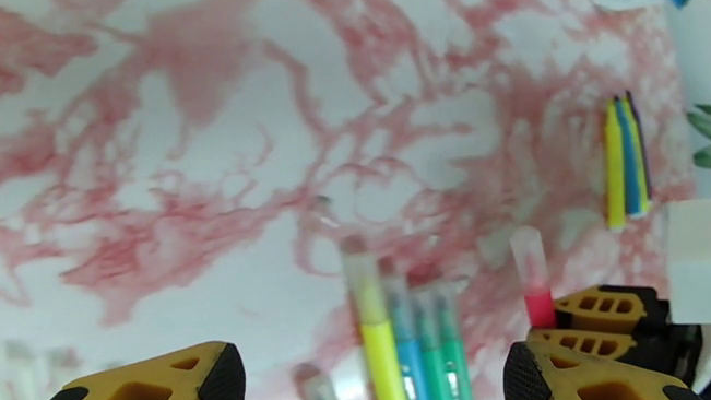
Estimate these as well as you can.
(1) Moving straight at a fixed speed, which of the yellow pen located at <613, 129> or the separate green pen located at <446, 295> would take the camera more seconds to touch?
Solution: the yellow pen
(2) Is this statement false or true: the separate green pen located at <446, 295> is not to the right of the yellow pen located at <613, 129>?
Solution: true
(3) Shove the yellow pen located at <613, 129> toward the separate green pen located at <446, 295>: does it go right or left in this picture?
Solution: left
